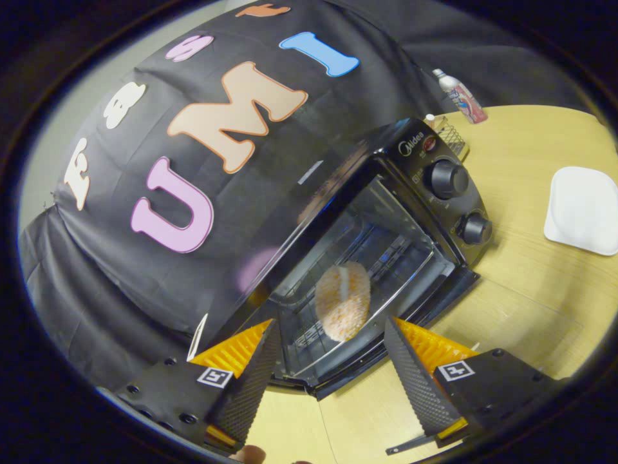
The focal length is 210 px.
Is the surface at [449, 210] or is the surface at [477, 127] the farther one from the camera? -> Given the surface at [449, 210] and the surface at [477, 127], the farther one from the lens is the surface at [477, 127].
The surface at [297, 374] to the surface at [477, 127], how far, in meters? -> The surface at [477, 127] lies at a distance from the surface at [297, 374] of about 0.667m.
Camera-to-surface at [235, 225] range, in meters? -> In camera coordinates, the surface at [235, 225] has a depth of 0.623m.
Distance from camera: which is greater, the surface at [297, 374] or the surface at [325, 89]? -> Of the surface at [297, 374] and the surface at [325, 89], the camera is farther from the surface at [325, 89].
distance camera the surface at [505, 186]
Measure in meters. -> Along the camera's viewing axis, the surface at [505, 186] is 0.205m out.
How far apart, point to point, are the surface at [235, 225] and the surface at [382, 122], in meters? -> A straight line from the surface at [235, 225] to the surface at [382, 122] would be 0.618m long.
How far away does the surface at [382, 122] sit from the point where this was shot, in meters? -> The distance from the camera to the surface at [382, 122] is 0.595m.
